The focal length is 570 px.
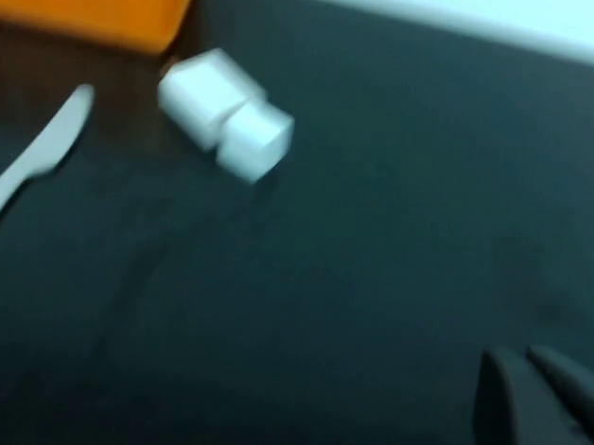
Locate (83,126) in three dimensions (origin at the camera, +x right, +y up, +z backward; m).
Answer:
(-0.141, 0.064, -0.383)

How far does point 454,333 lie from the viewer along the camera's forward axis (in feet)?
1.122

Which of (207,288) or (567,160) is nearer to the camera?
(207,288)

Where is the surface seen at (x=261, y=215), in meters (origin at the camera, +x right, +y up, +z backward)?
(-0.023, 0.004, -0.367)

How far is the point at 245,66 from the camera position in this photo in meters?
0.449

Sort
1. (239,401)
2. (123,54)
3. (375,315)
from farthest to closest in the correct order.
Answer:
(123,54) > (375,315) > (239,401)

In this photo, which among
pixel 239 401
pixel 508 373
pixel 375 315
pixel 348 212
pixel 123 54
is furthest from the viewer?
pixel 123 54

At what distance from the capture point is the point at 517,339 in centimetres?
34.7

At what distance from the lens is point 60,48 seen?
1.389 ft

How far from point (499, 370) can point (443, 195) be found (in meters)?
0.313

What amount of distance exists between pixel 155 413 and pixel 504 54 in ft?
1.398

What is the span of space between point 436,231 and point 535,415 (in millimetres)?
305

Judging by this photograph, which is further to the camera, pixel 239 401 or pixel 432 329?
pixel 432 329

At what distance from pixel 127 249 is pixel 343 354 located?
139 millimetres

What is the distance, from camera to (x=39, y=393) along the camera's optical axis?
0.280 meters

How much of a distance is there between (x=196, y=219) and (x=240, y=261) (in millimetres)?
40

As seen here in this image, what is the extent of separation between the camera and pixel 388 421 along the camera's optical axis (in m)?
0.303

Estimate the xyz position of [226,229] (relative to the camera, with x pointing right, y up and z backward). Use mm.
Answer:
(-44, -4, -356)

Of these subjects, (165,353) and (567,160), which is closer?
(165,353)

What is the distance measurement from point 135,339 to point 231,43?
262mm

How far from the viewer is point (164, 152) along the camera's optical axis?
0.384 metres

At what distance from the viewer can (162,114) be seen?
40.4 centimetres

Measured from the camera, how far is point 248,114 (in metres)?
0.375
